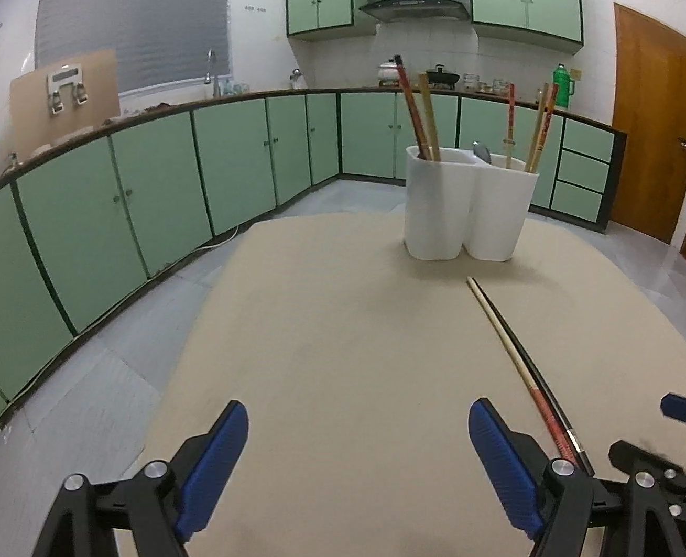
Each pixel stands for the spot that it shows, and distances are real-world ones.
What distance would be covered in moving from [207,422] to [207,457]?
0.475ft

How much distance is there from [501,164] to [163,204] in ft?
4.532

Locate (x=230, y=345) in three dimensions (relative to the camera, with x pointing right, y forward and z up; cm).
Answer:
(-10.0, 26.7, -5.7)

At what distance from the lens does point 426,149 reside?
0.960 ft

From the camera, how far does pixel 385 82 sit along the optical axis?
2.218 m

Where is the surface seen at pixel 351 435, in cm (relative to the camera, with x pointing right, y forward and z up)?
(0.5, 19.0, -10.1)

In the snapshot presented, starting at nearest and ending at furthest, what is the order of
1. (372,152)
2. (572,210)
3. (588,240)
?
1. (588,240)
2. (572,210)
3. (372,152)

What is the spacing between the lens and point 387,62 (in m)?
2.369

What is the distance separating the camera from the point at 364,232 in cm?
44.2

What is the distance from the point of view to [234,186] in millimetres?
1625

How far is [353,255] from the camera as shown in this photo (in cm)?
38.8

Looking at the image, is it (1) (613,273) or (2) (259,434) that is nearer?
(2) (259,434)

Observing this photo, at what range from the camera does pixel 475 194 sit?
322 millimetres

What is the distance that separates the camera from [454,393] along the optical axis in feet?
0.698

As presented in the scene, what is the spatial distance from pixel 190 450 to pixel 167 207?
1.492 m

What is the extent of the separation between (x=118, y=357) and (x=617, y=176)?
9.516ft

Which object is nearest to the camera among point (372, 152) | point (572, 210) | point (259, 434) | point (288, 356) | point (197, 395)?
point (259, 434)

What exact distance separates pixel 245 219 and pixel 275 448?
5.636 ft

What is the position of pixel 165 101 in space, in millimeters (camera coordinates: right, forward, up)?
(-1102, 1561, 1135)

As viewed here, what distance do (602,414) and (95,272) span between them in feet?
4.913

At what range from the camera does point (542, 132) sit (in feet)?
0.960

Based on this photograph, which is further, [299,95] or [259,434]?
[299,95]
